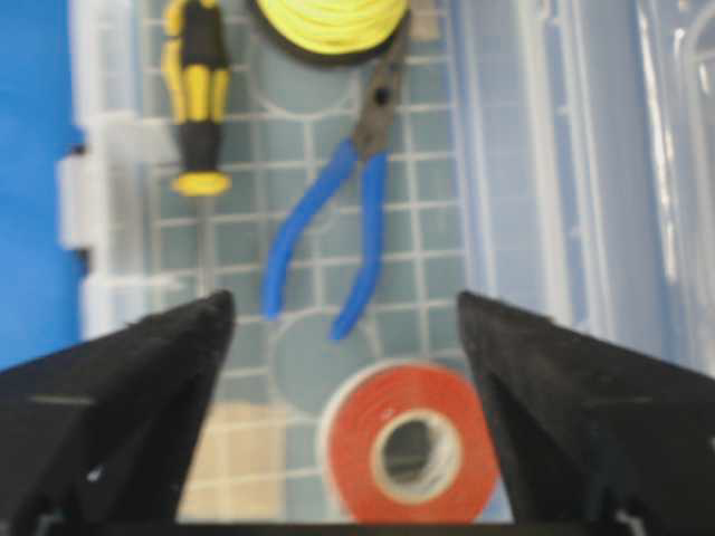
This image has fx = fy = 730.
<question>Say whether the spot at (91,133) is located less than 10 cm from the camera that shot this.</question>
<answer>No.</answer>
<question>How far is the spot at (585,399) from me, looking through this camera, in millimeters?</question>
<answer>Maybe 90 mm.</answer>
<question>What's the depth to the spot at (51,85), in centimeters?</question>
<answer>34.0 cm.</answer>
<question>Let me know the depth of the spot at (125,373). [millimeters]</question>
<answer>The depth is 99 mm.</answer>
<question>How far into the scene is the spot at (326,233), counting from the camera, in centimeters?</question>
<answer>Around 35.0 cm.</answer>
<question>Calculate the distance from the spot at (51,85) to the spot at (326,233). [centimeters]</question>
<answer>Roughly 14.6 cm.</answer>
